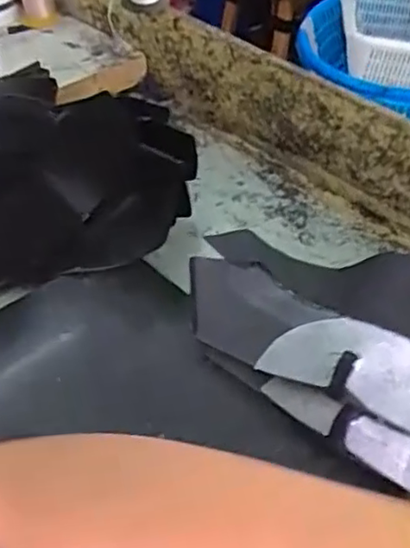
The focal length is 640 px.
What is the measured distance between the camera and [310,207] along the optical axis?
27.61 inches

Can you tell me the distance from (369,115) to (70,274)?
32.3 cm

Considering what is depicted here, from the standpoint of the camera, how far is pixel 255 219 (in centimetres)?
68.9

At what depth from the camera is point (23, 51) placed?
947mm

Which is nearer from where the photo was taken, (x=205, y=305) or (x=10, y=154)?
(x=205, y=305)

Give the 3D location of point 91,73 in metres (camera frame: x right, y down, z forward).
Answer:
(-0.150, -0.263, 0.867)

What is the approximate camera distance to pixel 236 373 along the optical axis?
1.599 feet

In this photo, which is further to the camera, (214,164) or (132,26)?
(132,26)

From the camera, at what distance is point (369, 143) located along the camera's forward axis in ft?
2.106

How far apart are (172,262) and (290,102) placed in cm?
21.8

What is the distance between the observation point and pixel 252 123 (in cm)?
78.6

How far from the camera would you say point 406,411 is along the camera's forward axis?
403 mm

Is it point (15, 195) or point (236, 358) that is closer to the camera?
point (236, 358)

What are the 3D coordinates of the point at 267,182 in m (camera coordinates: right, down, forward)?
(0.072, -0.104, 0.744)

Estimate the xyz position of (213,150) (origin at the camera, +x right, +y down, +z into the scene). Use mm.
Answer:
(11, -150, 796)

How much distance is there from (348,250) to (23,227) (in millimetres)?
330

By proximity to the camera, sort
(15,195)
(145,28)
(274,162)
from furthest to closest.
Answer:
(145,28) → (274,162) → (15,195)

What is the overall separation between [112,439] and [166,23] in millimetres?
687

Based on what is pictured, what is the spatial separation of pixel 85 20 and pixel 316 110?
0.481 metres

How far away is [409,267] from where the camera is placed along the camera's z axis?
0.492m

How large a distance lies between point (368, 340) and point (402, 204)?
0.256 meters

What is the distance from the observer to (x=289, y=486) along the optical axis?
0.233 m

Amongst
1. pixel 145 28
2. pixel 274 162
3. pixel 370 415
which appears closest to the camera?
pixel 370 415
